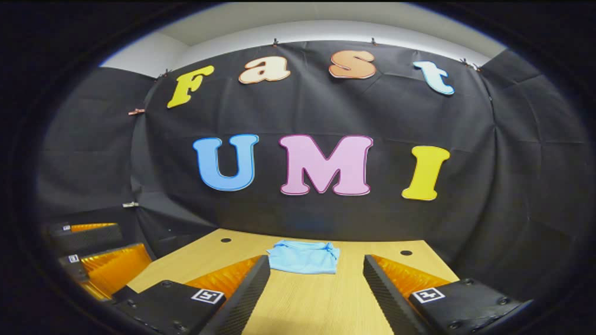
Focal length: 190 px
The camera is separated from the surface at <417, 305> by 5.4 cm.
From where the picture was taken, the surface at <222, 93> is about 75.7 cm away.
From where the picture was taken, the surface at <464, 210> is about 68.3 cm away.
Along the camera's viewing axis, the surface at <440, 104> is 65.7 cm out.
